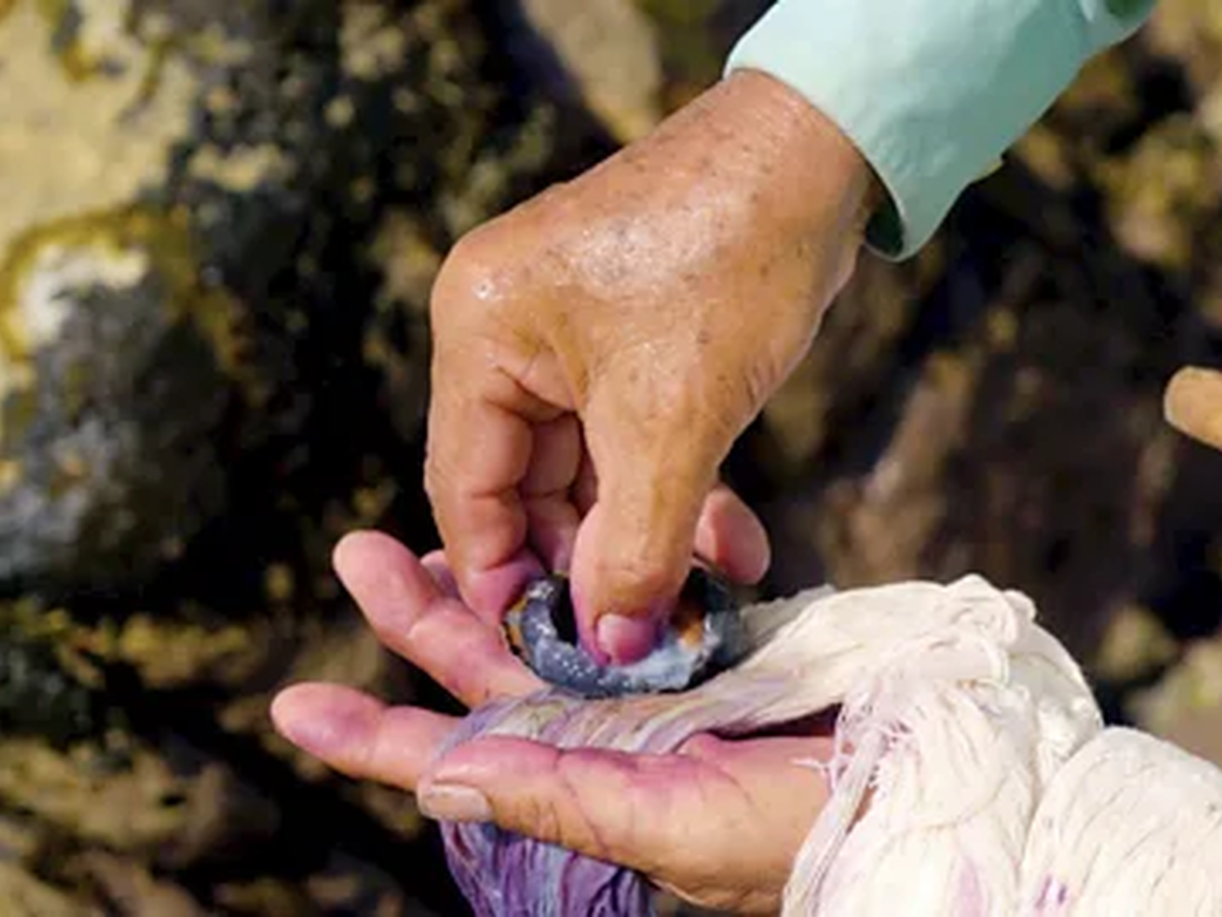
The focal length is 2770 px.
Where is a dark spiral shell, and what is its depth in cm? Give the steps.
Position in the image: (653, 674)
Edges: (507, 640), (741, 640)
Apparent span = 741 - 507 = 234 px
Physical span ~ 6.1 cm
Distance = focal length * physical span / apparent span = 2770 * 6.1 / 234 = 72.2 cm
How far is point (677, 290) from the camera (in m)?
0.669
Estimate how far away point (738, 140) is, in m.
0.667
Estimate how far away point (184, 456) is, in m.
0.865
